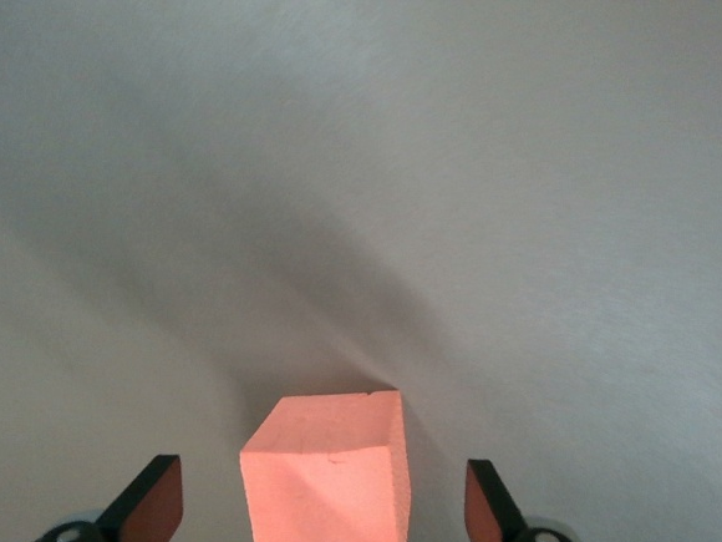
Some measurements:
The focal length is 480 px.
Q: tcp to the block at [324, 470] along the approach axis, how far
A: 0.2 in
